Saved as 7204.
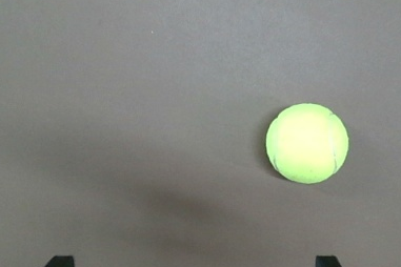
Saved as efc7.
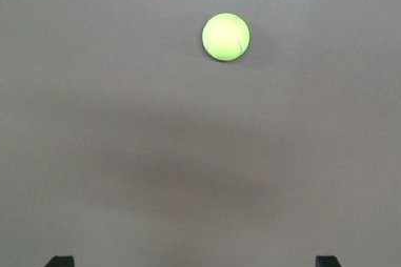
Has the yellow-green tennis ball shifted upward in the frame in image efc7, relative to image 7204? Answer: yes
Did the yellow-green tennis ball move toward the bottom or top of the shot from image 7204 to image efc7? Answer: top
